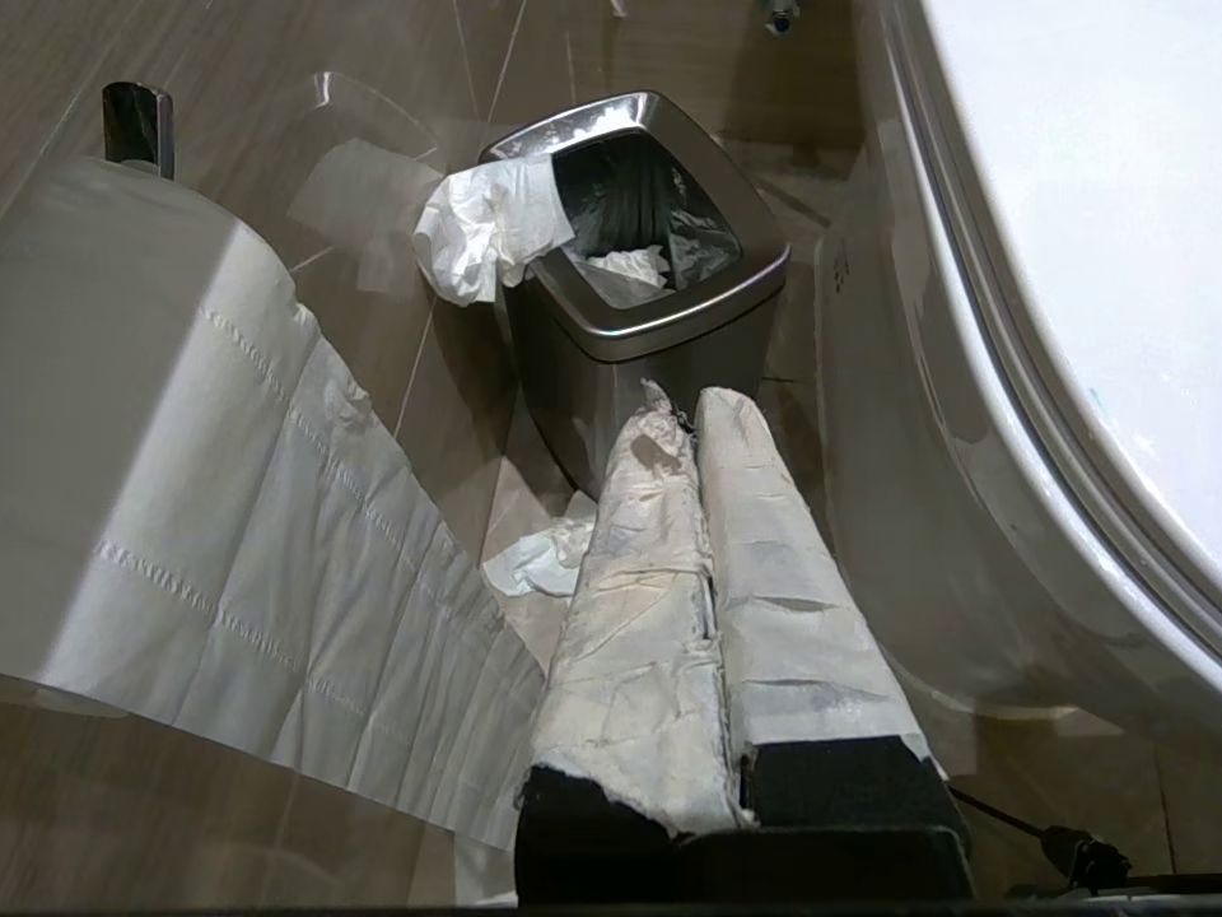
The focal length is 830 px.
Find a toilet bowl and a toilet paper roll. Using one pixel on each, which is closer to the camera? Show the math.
Toilet bowl: at (1122, 310), depth ~ 35.1 cm
Toilet paper roll: at (126, 524), depth ~ 14.8 cm
Compare the depths: 14.8 < 35.1
Closer: toilet paper roll
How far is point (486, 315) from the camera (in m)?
0.725
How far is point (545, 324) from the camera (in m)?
0.585
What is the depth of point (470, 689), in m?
0.358
